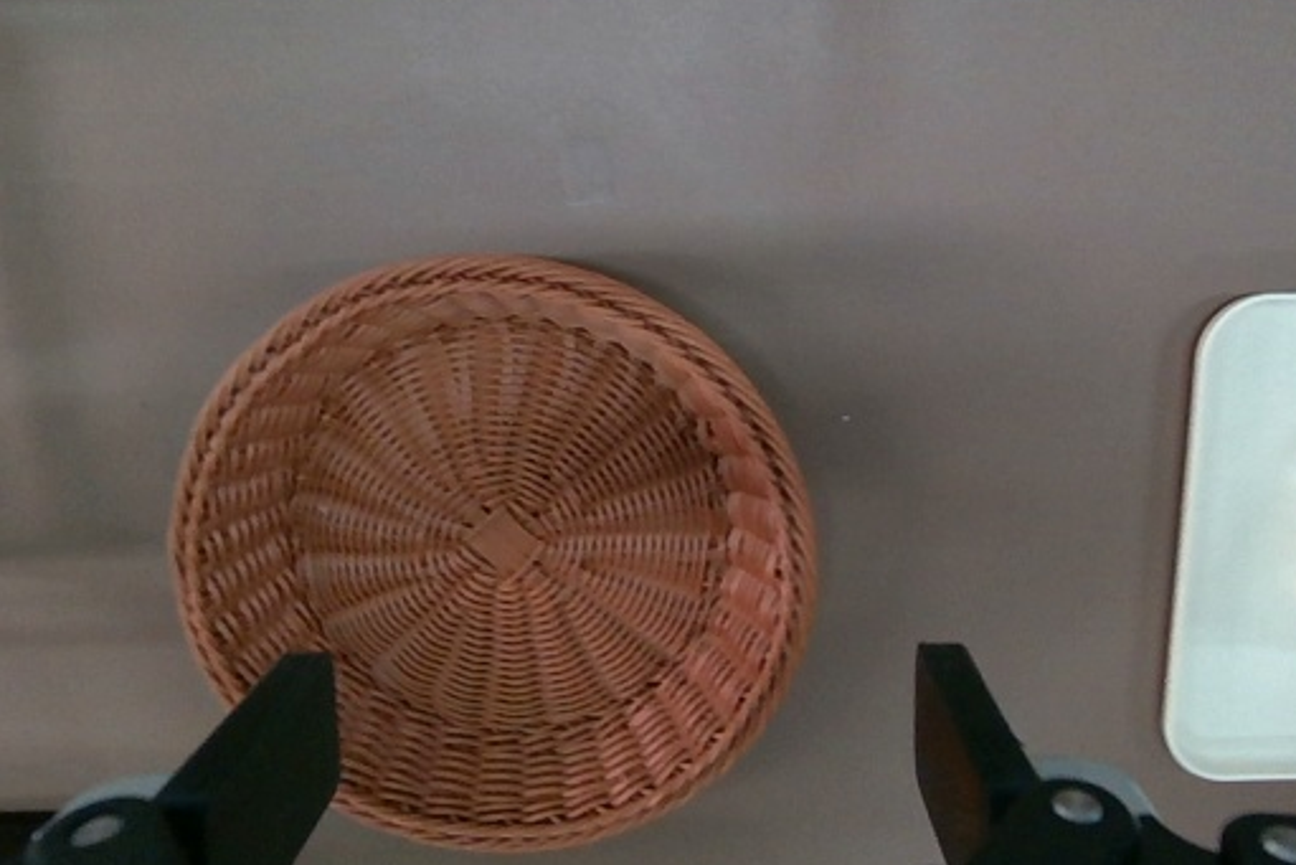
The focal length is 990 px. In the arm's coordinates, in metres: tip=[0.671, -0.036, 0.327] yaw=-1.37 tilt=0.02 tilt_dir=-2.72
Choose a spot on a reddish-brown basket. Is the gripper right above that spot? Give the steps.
Reddish-brown basket: pixel (478, 478)
Spot straight below the gripper: (657, 304)
Offset right in the picture ≈ -0.092 m
Offset up in the picture ≈ -0.095 m
Picture right, in the arm's axes = (cos(yaw), sin(yaw)) = (cos(-1.37), sin(-1.37)) = (0.199, -0.980)
Picture up, in the arm's axes = (-sin(yaw), cos(yaw)) = (0.980, 0.199)
Move = offset right · picture right + offset up · picture up = -0.092 · (0.199, -0.980) + (-0.095) · (0.980, 0.199) = (-0.111, 0.071) m
Goal = tip + move = (0.671, -0.036) + (-0.111, 0.071) = (0.560, 0.035) m
Length of the move = √((-0.111)² + 0.071²) = 0.132 m
Lined up (within 0.02 m)? 0.132 ≥ 0.02, so no
